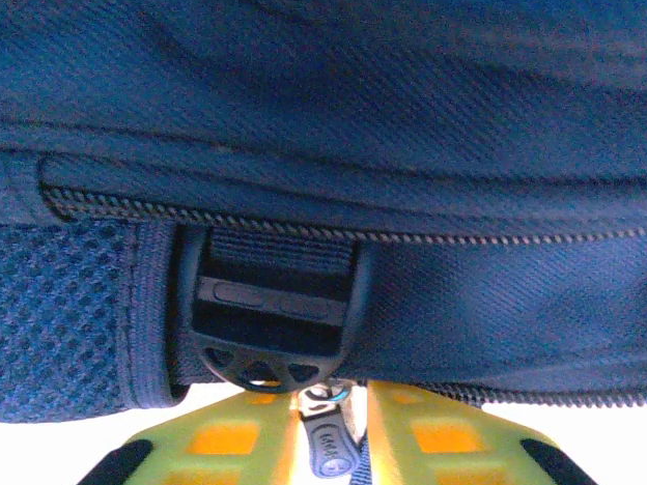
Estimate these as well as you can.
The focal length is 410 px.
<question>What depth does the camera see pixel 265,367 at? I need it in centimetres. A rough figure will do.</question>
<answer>about 7 cm</answer>
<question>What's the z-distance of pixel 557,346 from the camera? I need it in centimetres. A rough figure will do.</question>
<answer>about 7 cm</answer>
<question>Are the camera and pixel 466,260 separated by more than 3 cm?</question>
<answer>yes</answer>
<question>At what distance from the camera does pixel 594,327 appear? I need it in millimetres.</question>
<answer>about 71 mm</answer>
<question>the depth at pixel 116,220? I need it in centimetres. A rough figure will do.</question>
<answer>about 7 cm</answer>
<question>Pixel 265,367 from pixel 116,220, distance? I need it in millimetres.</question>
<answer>about 36 mm</answer>
